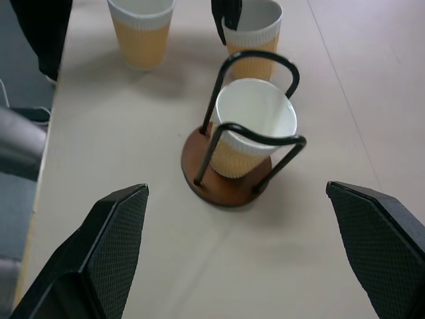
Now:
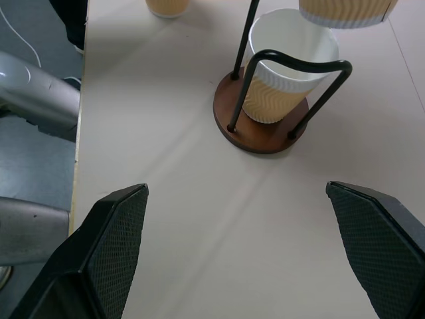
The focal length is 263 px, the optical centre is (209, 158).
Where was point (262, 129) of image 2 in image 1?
[228, 184]
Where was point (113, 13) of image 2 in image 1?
[89, 62]
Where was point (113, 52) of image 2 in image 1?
[85, 100]
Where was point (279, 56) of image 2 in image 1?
[242, 131]
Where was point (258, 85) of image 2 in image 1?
[224, 146]
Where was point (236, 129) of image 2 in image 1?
[202, 183]
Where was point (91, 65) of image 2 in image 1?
[61, 112]
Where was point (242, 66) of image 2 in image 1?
[211, 122]
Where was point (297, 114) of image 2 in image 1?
[261, 169]
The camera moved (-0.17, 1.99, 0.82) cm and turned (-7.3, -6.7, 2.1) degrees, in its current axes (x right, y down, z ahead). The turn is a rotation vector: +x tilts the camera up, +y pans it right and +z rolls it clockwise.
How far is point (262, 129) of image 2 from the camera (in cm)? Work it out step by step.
In image 1: (228, 184)
Lens distortion: small
Without the rotation = (228, 184) rotated by (7.3, 6.7, -2.1) degrees = (260, 149)
Parallax in y = 149 - 129 = 20 px
Pixels from centre = 149 - 158 = -9 px
Depth = (focal length * move down - pixels from centre * move ahead) / parallax = (263 * 1.99 - (-9) * 0.82) / 20 = (523.37 - (-7.38)) / 20 = 530.75 / 20 = 26.5 cm
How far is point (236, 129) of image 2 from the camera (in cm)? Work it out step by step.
In image 1: (202, 183)
Lens distortion: small
Without the rotation = (202, 183) rotated by (7.3, 6.7, -2.1) degrees = (233, 149)
Parallax in y = 149 - 129 = 20 px
Pixels from centre = 149 - 158 = -9 px
Depth = (focal length * move down - pixels from centre * move ahead) / parallax = (263 * 1.99 - (-9) * 0.82) / 20 = (523.37 - (-7.38)) / 20 = 530.75 / 20 = 26.5 cm
